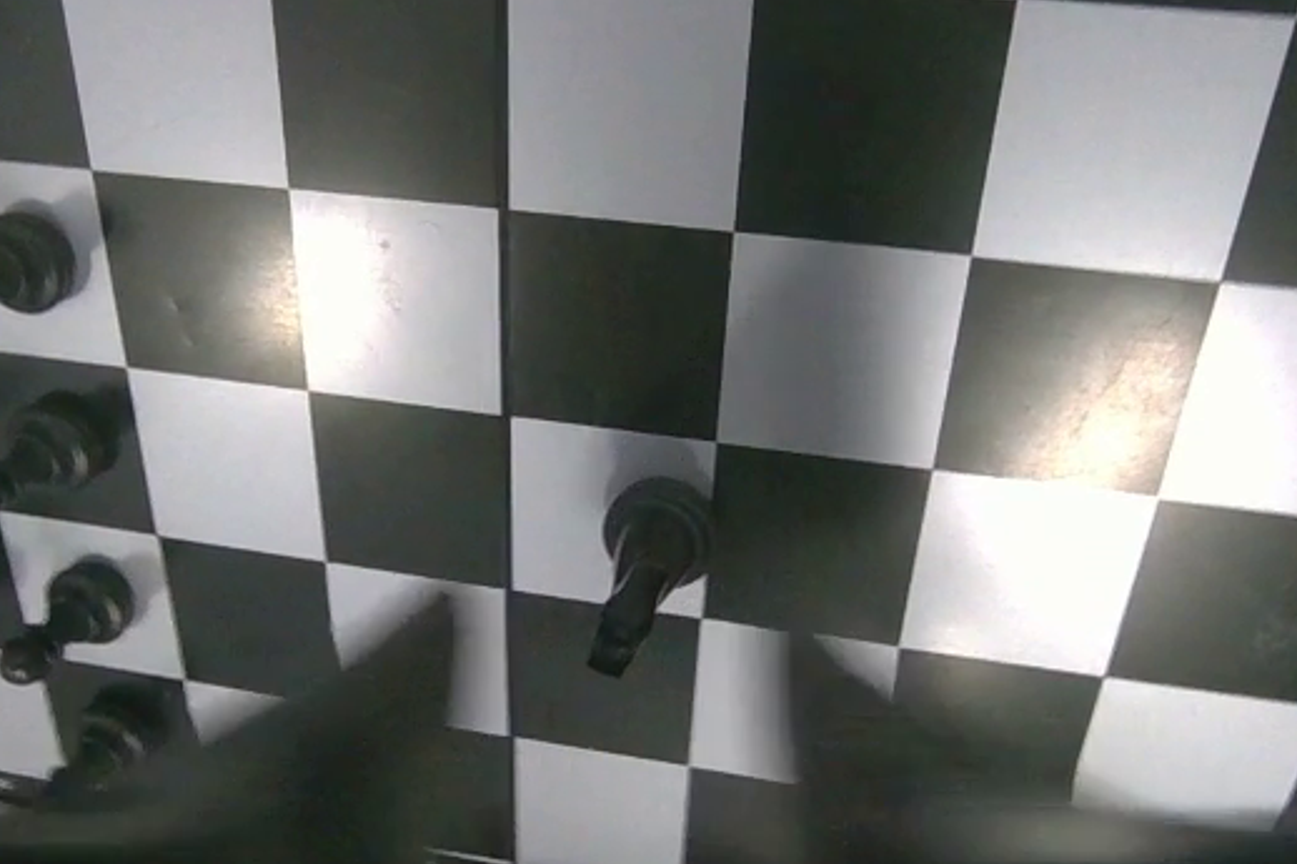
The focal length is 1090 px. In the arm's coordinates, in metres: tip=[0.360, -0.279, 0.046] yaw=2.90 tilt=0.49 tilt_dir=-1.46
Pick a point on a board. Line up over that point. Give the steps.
Board: pixel (992, 209)
Where the gripper would land: (624, 575)
Error right in the image ≈ 0.046 m
Error up in the image ≈ 0.051 m
Image right, in the arm's axes = (cos(yaw), sin(yaw)) = (cos(2.90), sin(2.90)) = (-0.971, 0.239)
Image up, in the arm's axes = (-sin(yaw), cos(yaw)) = (-0.239, -0.971)
Move = error right · image right + error up · image up = 0.046 · (-0.971, 0.239) + 0.051 · (-0.239, -0.971) = (-0.057, -0.039) m
New position = tip + move = (0.360, -0.279) + (-0.057, -0.039) = (0.303, -0.318) m
Length of the move = √((-0.057)² + (-0.039)²) = 0.069 m
Lined up before the move (within 0.02 m)? 0.069 ≥ 0.02, so no
